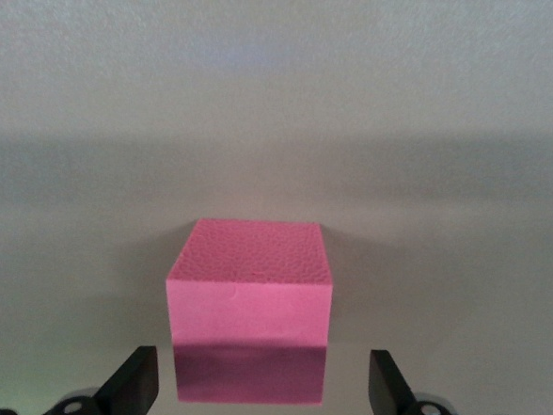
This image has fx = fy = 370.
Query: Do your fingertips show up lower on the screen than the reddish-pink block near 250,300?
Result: Yes.
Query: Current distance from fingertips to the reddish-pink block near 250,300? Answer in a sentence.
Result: The gap between the jaw tips and the reddish-pink block near 250,300 is about 5.4 cm.
